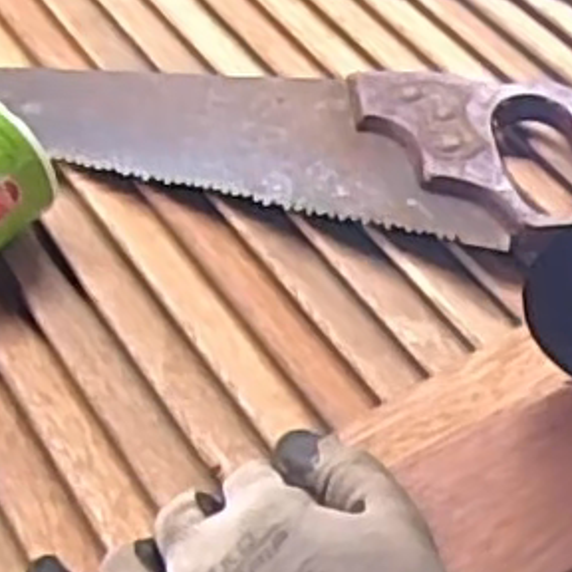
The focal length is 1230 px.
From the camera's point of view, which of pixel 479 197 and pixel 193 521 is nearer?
pixel 193 521

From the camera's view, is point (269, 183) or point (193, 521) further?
point (269, 183)

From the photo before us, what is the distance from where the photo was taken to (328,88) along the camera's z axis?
0.631 m

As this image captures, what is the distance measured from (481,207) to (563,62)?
0.143 m

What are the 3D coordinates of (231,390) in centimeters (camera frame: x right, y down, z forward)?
(-2.3, 4.4, 52.8)

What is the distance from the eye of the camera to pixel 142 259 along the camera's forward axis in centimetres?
57.5

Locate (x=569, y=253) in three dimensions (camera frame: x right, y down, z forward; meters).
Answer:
(0.097, -0.011, 0.419)

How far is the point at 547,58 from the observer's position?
66.2 cm

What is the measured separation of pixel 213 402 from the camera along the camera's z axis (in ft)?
1.721

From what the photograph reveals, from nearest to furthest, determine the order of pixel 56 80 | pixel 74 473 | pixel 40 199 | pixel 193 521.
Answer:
1. pixel 193 521
2. pixel 74 473
3. pixel 40 199
4. pixel 56 80

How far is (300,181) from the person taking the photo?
0.586 meters

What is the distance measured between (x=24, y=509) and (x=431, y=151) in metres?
0.245

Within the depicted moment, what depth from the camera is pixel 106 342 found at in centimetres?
54.4

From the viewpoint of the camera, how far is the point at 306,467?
429 millimetres

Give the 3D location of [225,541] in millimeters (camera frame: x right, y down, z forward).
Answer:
(-18, 76, 374)

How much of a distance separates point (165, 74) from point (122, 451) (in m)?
0.224

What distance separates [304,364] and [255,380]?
23 mm

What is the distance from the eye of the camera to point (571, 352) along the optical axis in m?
0.454

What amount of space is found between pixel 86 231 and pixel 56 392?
0.304 feet

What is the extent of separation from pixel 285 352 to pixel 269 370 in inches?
0.47

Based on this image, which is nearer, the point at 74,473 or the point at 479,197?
the point at 74,473

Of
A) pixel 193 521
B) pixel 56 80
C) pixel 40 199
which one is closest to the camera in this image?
pixel 193 521

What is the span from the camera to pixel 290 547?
1.214 feet
